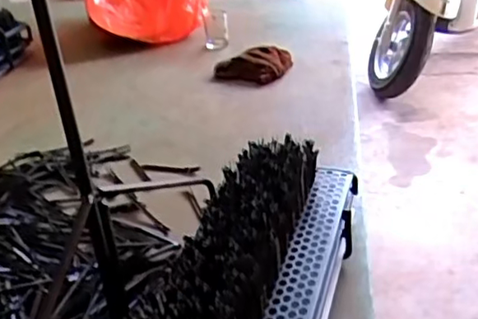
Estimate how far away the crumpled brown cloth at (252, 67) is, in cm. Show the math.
Opposite edges: (215, 65), (292, 65)
Physical size ~ 14.6 cm
Size in the image = 292 - 215 = 77 px
Focal length ~ 610 px
Distance from the camera = focal length * physical size / size in the image = 610 * 14.6 / 77 = 115.7 cm
